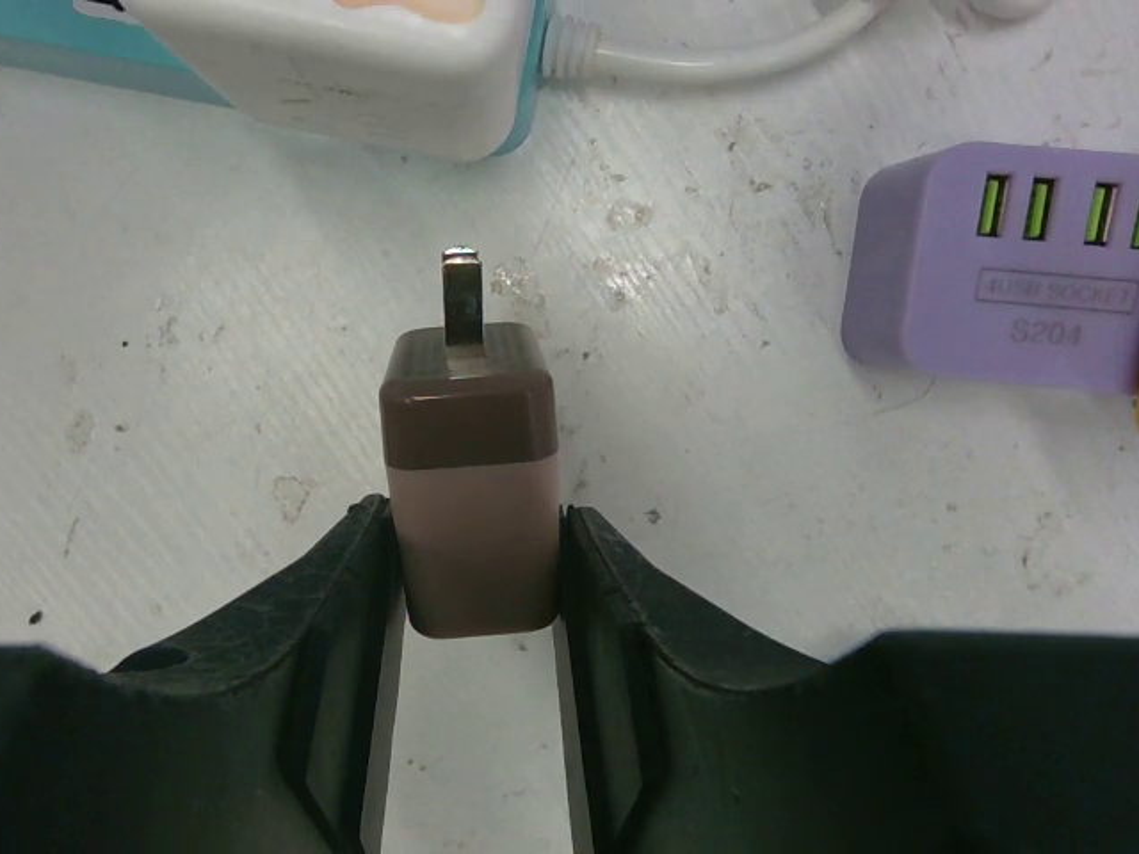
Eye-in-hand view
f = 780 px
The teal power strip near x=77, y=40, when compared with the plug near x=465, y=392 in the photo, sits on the left.
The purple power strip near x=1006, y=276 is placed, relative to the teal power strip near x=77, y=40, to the right in this shot.
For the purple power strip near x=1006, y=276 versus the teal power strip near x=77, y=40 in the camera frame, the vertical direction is down.
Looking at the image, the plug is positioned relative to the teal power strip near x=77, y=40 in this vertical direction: down.
